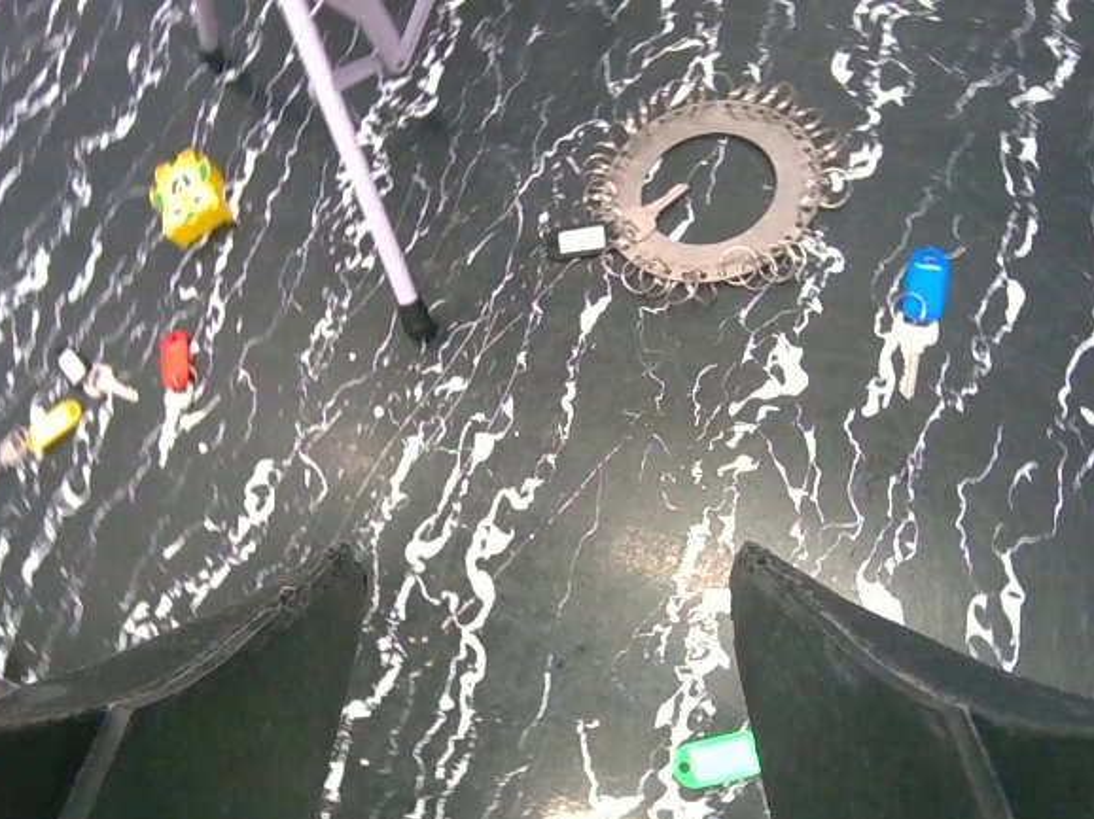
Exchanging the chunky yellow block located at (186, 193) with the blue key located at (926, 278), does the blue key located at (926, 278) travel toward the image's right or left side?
Left
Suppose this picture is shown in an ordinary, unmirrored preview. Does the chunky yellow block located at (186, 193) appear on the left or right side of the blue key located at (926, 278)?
Left
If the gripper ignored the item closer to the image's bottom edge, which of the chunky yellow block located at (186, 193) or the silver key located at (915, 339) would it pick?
The chunky yellow block
